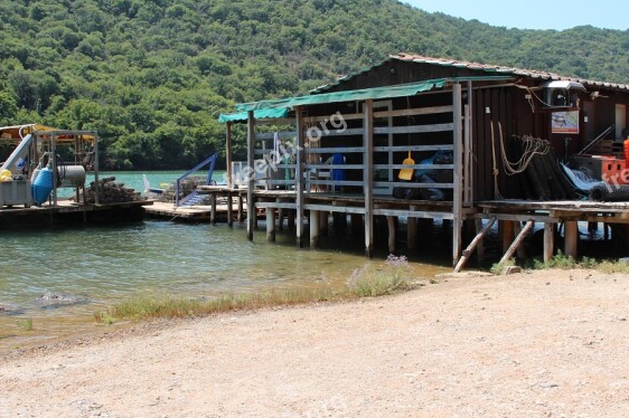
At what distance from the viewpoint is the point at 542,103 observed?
596 inches

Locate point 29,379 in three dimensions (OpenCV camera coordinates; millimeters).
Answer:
(-2724, 1630, 6592)

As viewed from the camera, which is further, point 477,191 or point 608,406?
point 477,191

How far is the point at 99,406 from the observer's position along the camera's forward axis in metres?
5.59

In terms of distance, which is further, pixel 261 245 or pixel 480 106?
pixel 261 245

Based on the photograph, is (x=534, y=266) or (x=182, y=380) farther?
(x=534, y=266)

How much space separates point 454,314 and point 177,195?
22445mm

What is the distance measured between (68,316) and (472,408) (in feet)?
25.0

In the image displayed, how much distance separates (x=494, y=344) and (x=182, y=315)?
4978mm

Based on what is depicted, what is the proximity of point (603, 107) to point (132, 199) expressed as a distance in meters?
18.0

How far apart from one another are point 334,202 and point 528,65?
2512 inches

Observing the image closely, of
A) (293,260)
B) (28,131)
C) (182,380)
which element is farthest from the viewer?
(28,131)

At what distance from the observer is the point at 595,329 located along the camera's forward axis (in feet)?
23.0

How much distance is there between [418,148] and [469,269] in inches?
109

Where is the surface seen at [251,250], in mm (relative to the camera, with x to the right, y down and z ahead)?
(-1708, 1128, 18535)

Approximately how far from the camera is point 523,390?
5351 mm

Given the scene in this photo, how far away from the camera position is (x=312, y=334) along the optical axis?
793cm

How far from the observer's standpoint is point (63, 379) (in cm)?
653

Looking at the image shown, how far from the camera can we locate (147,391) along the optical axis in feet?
19.5

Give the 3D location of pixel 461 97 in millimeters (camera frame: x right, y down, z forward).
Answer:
(3051, -2312, 14173)

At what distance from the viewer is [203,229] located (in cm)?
2435

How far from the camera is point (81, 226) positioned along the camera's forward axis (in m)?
25.7

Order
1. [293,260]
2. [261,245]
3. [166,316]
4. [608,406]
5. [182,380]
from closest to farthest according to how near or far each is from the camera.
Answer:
[608,406] < [182,380] < [166,316] < [293,260] < [261,245]
